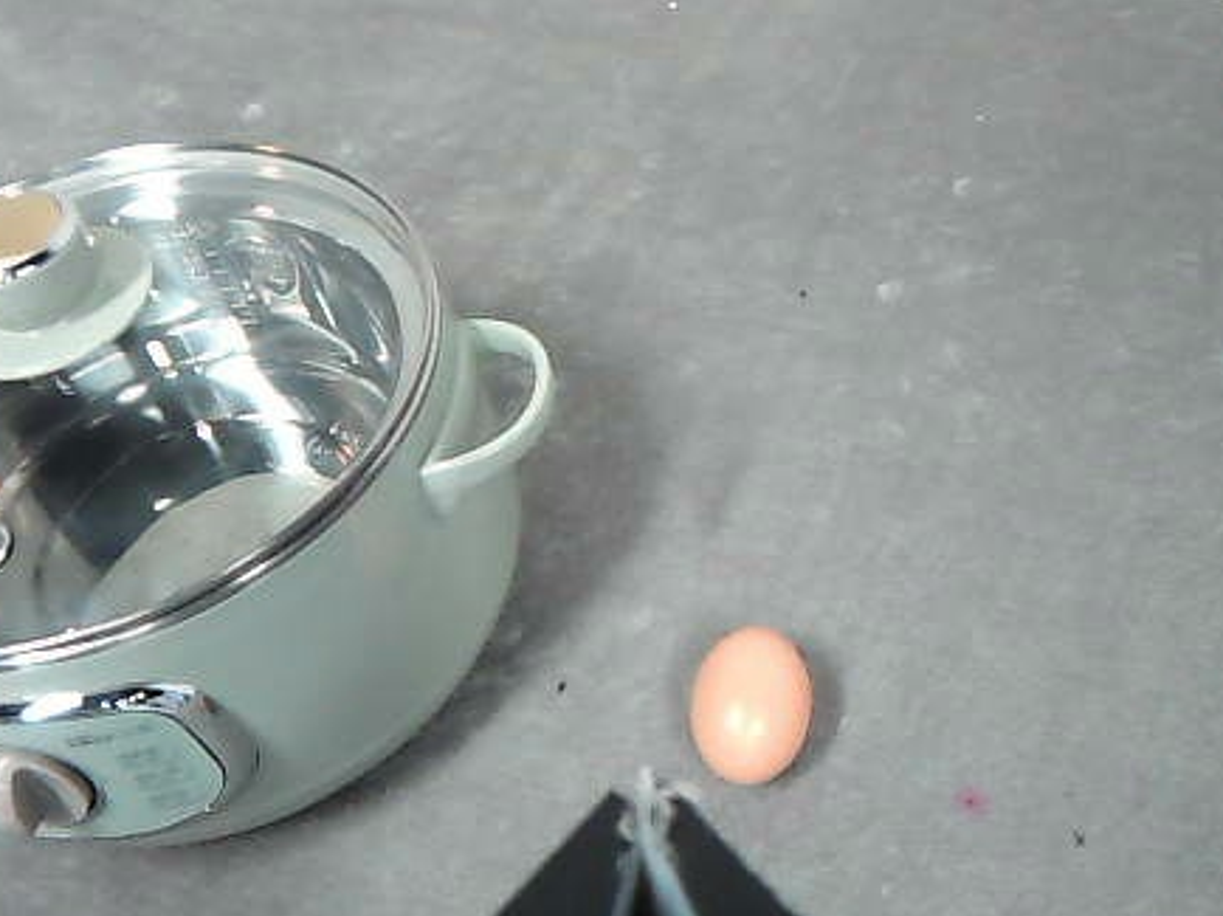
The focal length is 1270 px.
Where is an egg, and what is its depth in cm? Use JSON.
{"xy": [750, 697], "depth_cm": 43.7}
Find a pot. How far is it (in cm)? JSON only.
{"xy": [122, 486], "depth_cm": 51.6}
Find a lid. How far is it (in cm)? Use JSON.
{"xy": [131, 373], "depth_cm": 50.2}
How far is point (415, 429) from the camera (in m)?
0.40
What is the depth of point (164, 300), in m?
0.49
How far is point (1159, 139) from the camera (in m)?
0.64
